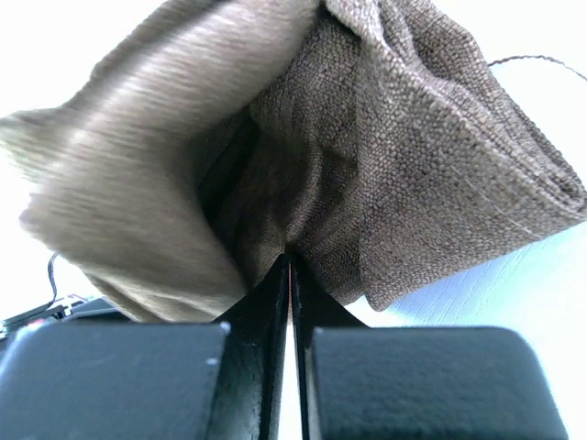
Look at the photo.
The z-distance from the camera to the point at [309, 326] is 0.078 meters.
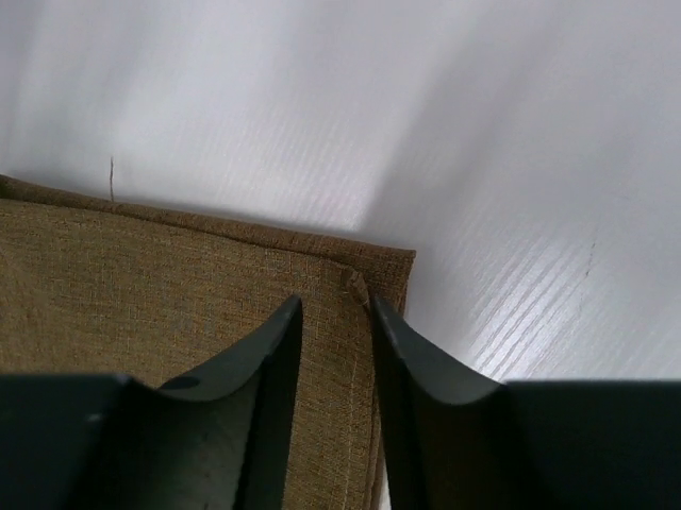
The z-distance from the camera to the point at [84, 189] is 0.209 meters.
